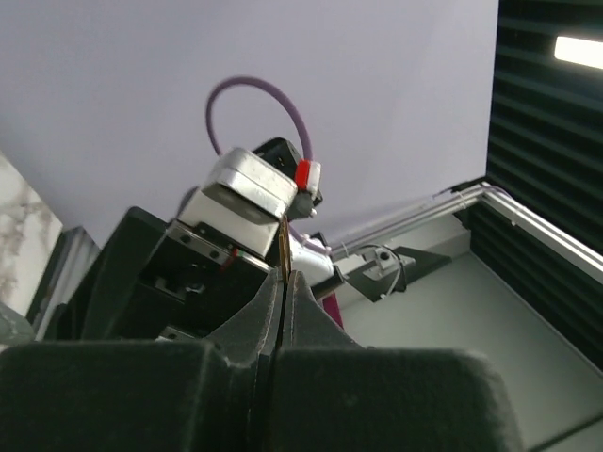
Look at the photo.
[INFO] the spot at pixel (243, 252) range from camera (feet): 0.8
[INFO] the spot at pixel (546, 72) z distance from camera (feet): 8.5
[INFO] measured depth of the spot at pixel (586, 286) (feet): 9.7
[INFO] the spot at pixel (361, 234) depth value (feet): 3.0
[INFO] distance the spot at pixel (586, 286) to the spot at pixel (361, 234) (feet): 9.9
[INFO] which nearer the spot at pixel (548, 105) vs the spot at pixel (541, 274): spot at pixel (548, 105)
